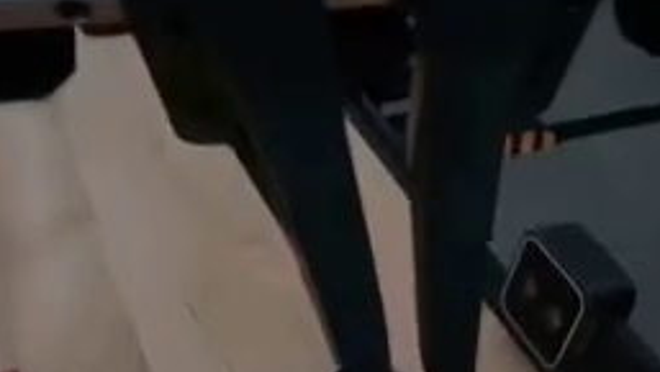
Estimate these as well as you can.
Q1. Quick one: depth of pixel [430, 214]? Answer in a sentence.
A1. It's about 132 millimeters away.

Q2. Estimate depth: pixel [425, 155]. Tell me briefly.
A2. Estimated at 136 millimeters.

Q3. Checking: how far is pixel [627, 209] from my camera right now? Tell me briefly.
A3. 1818 millimeters from the camera.

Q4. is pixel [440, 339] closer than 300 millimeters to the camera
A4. Yes

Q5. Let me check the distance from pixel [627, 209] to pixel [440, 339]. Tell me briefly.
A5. About 1811 millimeters, straight-line.

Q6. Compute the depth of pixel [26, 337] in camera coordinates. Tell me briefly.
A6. Estimated at 347 millimeters.

